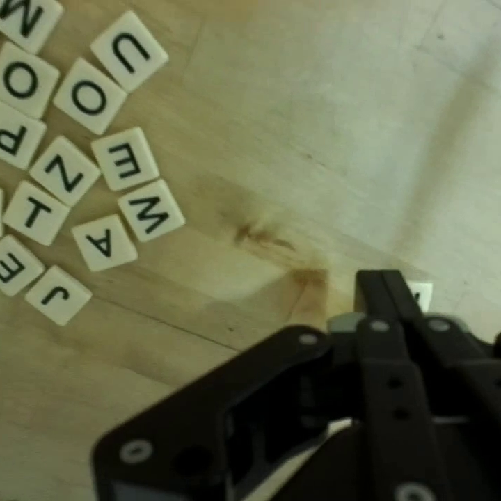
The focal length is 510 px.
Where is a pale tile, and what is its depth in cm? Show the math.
Position in the image: (121, 150)
Opposite edges: (116, 133), (134, 186)
Size in pixels = √((134 - 116)² + (186 - 133)²) = 56 px
Real size ≈ 1.9 cm
Distance = focal length × real size / size in pixels = 510 × 1.9 / 56 = 17.3 cm
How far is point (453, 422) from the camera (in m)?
0.10
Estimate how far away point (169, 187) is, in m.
0.19
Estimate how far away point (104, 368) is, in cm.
21.6
